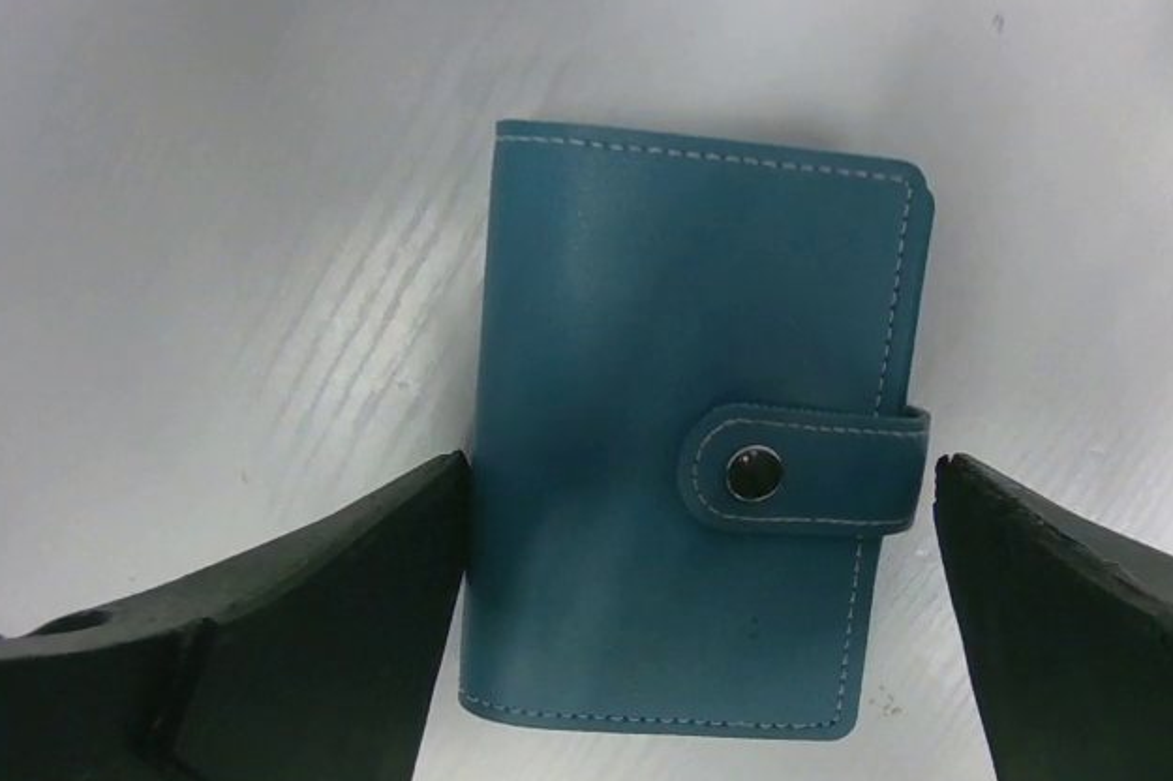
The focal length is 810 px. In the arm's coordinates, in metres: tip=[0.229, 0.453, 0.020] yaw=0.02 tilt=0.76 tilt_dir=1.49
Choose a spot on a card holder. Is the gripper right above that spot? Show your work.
Card holder: pixel (704, 436)
Where the gripper would land: (700, 469)
Gap right in the image ≈ -0.001 m
Gap up in the image ≈ 0.011 m
Image right, in the arm's axes = (cos(yaw), sin(yaw)) = (cos(0.02), sin(0.02)) = (1.000, 0.020)
Image up, in the arm's axes = (-sin(yaw), cos(yaw)) = (-0.020, 1.000)
Move = gap right × image right + gap up × image up = -0.001 × (1.000, 0.020) + 0.011 × (-0.020, 1.000) = (-0.001, 0.011) m
New position = tip + move = (0.229, 0.453) + (-0.001, 0.011) = (0.228, 0.464) m
Length of the move = √((-0.001)² + 0.011²) = 0.011 m
Lined up (within 0.02 m)? 0.011 < 0.02, so yes
